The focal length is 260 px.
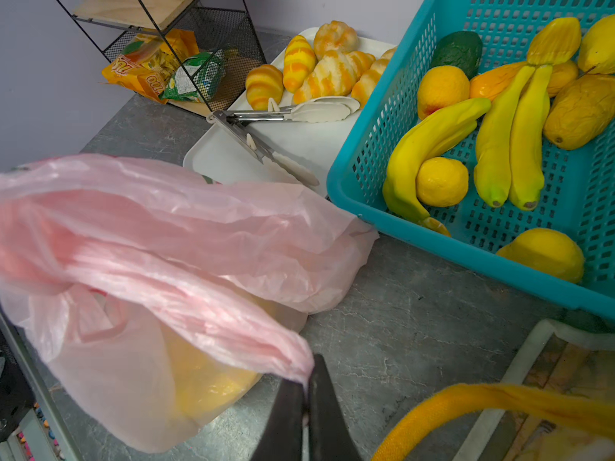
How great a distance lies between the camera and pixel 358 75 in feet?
1.364

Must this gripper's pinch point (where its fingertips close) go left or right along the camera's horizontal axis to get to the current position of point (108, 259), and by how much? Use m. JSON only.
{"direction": "left", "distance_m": 0.063}

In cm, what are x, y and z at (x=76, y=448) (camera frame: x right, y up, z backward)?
(-28.3, -24.9, -32.1)

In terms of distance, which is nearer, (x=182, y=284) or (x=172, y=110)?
(x=182, y=284)

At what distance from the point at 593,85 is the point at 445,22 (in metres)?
0.188

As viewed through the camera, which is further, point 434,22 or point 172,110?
point 172,110

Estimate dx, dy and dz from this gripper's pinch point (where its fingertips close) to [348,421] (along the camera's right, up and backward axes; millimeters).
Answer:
(44, -131, -169)

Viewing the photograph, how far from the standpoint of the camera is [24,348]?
397mm

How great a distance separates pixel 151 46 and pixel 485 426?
76.6 centimetres

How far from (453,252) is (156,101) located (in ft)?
1.964

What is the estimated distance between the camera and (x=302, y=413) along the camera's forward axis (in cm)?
6.9

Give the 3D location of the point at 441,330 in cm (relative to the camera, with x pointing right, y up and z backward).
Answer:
(14.0, -9.7, -27.6)

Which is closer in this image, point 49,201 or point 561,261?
point 49,201

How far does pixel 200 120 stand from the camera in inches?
20.07

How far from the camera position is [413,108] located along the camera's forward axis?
0.360 metres

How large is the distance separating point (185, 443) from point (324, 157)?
14.88 inches

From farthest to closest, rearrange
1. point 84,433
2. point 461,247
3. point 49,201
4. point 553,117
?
1. point 84,433
2. point 553,117
3. point 461,247
4. point 49,201

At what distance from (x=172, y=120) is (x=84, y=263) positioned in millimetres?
544

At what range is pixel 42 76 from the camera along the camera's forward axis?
0.500 meters

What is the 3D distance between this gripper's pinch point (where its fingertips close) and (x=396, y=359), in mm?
218

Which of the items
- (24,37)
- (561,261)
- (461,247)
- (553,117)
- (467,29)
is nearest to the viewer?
(461,247)

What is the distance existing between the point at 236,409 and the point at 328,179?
257mm

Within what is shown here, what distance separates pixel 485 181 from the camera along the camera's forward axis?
11.02 inches

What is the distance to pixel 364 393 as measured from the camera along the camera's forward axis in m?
0.271

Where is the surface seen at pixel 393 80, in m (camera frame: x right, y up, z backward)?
(0.098, 0.161, -0.292)

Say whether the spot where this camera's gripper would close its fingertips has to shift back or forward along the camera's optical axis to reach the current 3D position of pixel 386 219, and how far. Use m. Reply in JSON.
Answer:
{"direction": "forward", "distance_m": 0.127}

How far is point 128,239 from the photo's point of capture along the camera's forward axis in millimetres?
87
